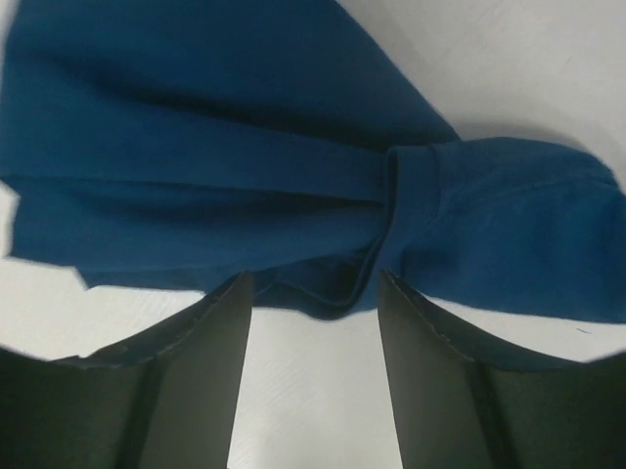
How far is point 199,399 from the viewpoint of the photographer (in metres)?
0.085

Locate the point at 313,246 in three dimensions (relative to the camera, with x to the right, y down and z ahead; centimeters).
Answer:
(0.0, 0.4, 21.9)

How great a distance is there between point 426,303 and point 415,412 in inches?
1.17

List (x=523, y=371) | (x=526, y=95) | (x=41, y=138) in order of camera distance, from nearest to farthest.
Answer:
(x=523, y=371) < (x=41, y=138) < (x=526, y=95)

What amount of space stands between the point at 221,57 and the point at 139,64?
3.8cm

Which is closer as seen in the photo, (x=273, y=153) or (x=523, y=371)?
(x=523, y=371)

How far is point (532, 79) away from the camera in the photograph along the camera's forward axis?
0.683 feet

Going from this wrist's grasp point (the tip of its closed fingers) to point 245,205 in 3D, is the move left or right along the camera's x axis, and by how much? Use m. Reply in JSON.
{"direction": "left", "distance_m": 0.036}

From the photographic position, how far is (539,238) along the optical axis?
0.209 m

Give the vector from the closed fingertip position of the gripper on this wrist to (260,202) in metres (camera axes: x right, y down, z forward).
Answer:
(-0.028, -0.038, 0.058)

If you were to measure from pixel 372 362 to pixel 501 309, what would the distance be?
112 millimetres

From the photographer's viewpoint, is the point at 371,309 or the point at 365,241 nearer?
the point at 365,241

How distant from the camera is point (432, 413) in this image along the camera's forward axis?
82mm

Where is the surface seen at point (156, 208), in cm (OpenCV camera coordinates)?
(-8.6, -1.7, 20.7)

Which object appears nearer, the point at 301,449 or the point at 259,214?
the point at 259,214

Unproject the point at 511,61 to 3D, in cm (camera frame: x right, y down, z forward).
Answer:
(10.6, -9.7, 20.4)

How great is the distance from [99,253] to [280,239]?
108 millimetres

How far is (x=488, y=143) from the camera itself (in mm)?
197

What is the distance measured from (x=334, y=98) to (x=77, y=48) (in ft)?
0.394

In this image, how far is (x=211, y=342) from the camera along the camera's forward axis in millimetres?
95

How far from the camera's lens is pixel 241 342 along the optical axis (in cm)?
13.0

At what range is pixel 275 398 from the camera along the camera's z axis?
338 millimetres

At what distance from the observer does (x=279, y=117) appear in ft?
0.625

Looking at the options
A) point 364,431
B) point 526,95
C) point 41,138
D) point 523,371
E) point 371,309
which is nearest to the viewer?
point 523,371

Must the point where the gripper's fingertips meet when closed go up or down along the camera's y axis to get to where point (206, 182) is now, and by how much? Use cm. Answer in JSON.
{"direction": "up", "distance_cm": 4.6}

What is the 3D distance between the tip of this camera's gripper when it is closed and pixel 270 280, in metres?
0.112
